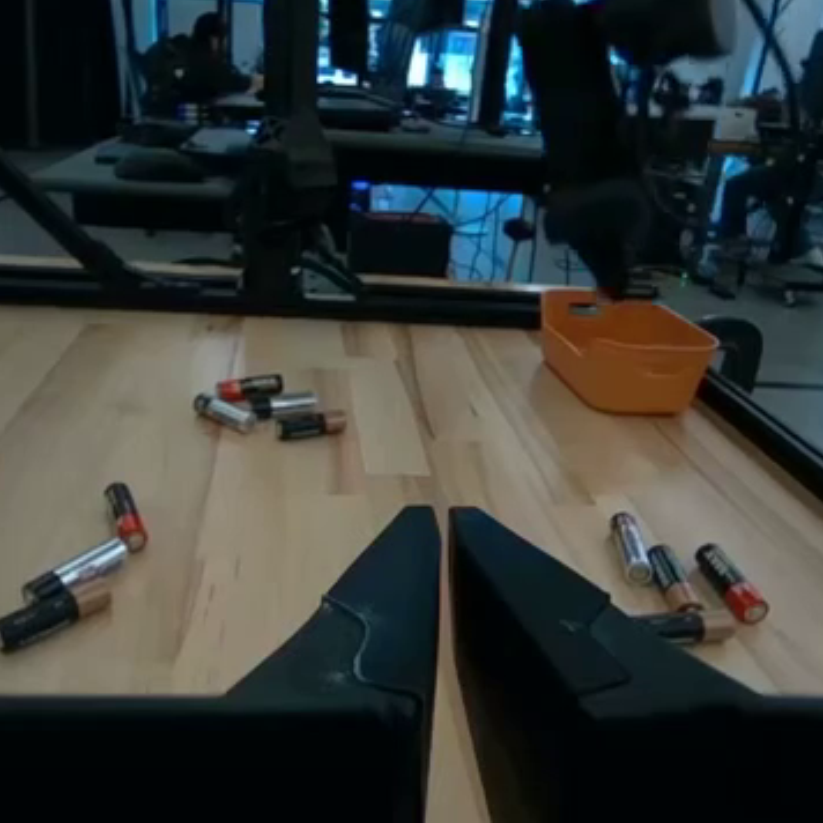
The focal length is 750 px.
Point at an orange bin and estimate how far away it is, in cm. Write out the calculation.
Position in the image: (627, 357)
Edge pixels: (543, 342), (706, 371)
Size in the image = √((706 - 543)² + (371 - 342)²) = 166 px
True size ≈ 13.2 cm
Depth = focal length · true size / size in the image = 750 · 13.2 / 166 = 59.6 cm
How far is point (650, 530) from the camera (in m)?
0.43
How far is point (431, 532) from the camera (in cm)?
9.5
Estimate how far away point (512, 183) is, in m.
1.08
